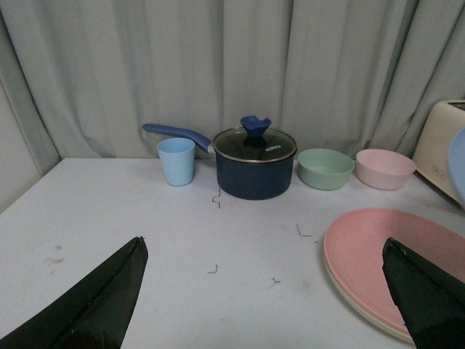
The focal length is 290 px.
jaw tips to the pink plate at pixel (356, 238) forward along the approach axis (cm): 27
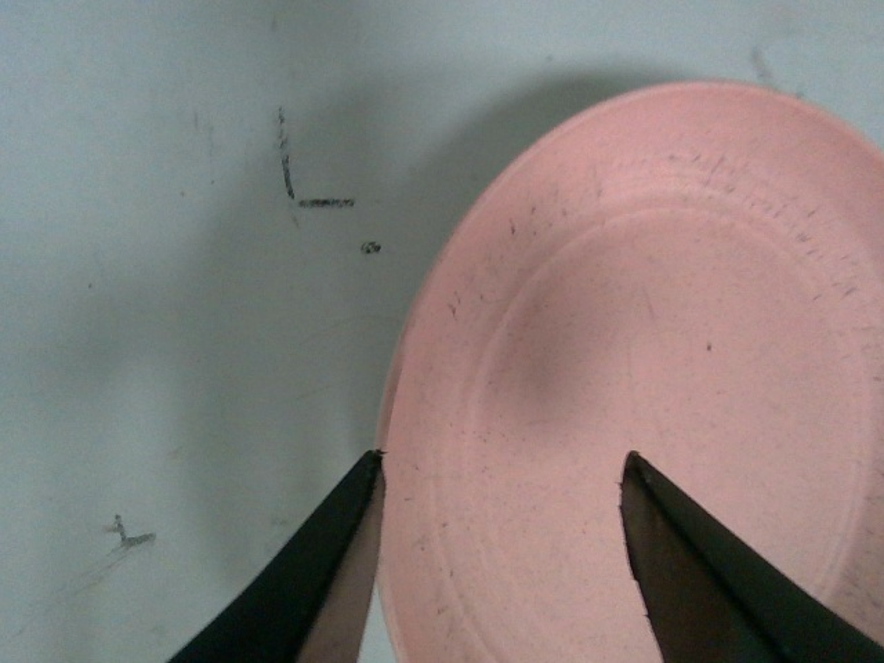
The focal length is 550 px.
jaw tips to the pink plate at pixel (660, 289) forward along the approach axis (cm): 9
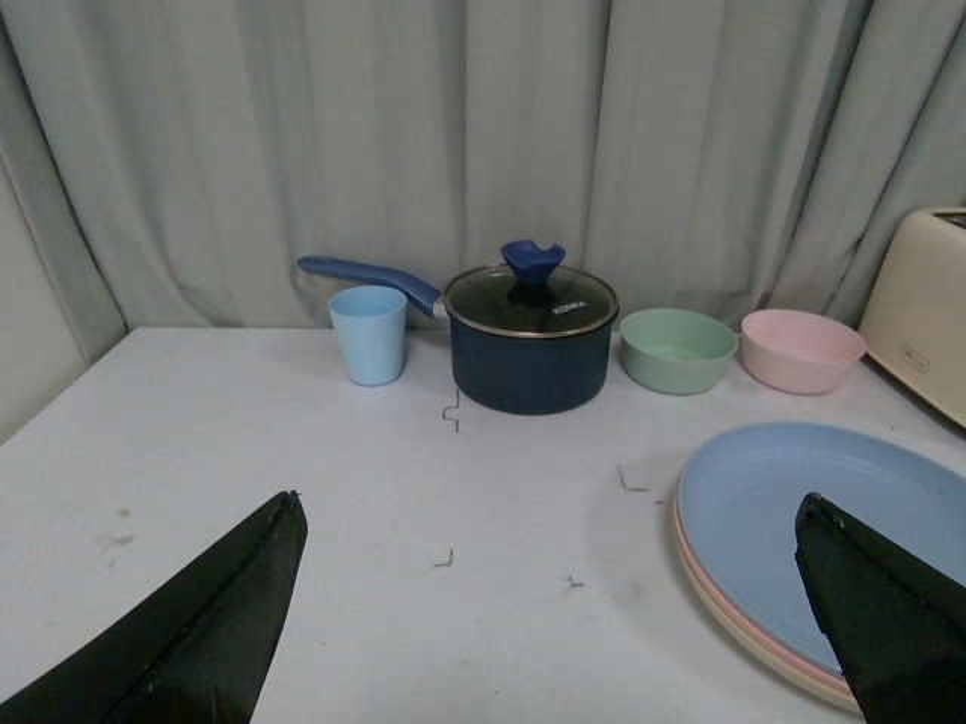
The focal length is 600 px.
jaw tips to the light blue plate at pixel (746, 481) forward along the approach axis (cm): 28
